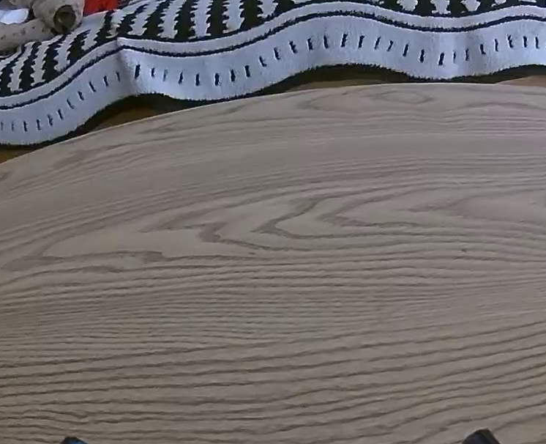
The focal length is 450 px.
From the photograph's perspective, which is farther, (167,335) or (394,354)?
(167,335)

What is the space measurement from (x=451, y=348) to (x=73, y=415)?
0.597 feet

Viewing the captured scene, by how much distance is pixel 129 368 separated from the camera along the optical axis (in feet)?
0.676

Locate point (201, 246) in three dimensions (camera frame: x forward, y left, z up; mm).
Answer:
(270, 43, -14)

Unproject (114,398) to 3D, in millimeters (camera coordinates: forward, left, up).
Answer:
(193, 76, -81)

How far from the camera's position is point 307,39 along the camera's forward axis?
2.652ft

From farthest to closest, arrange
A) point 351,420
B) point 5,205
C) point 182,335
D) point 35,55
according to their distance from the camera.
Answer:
point 35,55 > point 5,205 > point 182,335 > point 351,420

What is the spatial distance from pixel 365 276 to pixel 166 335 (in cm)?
10.7

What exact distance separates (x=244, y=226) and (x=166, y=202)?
0.237ft

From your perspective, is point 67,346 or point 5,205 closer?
point 67,346

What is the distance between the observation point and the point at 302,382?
18.6 centimetres

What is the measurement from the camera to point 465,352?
183 mm

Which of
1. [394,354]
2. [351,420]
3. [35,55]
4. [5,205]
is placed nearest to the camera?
[351,420]

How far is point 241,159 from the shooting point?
0.344m

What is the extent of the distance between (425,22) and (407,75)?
117mm

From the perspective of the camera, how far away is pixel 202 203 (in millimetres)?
307

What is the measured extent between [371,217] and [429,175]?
0.062 m

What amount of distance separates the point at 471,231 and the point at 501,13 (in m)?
0.741

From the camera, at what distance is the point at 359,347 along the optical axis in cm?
19.5

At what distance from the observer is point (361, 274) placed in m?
0.230

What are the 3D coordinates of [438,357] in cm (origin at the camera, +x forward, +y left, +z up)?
(18.3, -7.3, -5.8)

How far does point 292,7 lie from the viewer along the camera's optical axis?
0.791 m

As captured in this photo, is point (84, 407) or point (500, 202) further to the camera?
point (500, 202)
